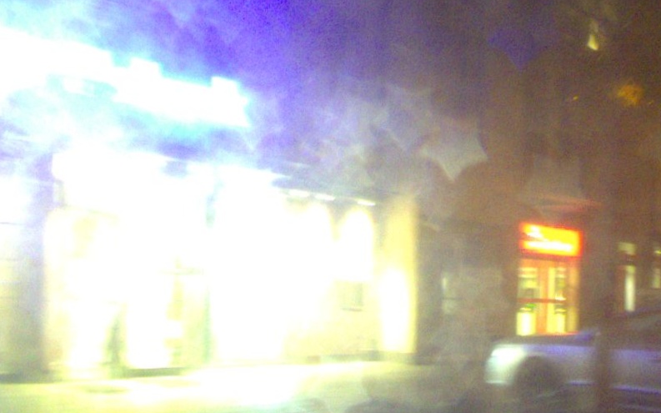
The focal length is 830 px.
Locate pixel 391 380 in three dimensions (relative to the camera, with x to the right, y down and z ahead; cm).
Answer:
(87, 241, 1195)

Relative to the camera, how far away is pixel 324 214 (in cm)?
1460

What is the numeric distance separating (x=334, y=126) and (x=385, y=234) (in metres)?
2.24

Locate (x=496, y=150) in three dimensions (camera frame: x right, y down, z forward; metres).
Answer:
(3.29, -1.05, 17.38)

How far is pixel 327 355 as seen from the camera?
14484 millimetres

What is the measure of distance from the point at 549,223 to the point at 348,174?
7.12m

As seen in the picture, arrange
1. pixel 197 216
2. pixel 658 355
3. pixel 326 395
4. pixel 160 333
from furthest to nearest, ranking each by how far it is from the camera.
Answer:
1. pixel 197 216
2. pixel 160 333
3. pixel 326 395
4. pixel 658 355

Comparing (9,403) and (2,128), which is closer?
(9,403)

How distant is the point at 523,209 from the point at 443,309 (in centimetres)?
291

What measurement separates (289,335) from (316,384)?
315 centimetres

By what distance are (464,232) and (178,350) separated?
716cm

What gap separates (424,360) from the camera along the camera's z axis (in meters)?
15.3

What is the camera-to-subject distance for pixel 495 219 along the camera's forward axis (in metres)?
17.3

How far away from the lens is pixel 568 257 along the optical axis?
2266cm

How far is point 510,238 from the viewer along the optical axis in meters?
17.7

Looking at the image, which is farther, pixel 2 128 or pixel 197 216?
pixel 197 216

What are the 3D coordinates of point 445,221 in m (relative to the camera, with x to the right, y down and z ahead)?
(2.15, 0.29, 16.11)

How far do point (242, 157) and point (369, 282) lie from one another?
5094 mm

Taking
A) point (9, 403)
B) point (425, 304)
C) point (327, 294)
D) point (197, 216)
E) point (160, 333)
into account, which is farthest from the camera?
point (425, 304)

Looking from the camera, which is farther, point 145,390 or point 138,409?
point 145,390

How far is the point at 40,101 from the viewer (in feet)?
22.8

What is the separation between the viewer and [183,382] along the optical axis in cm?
1043

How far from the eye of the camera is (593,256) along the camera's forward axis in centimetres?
2195
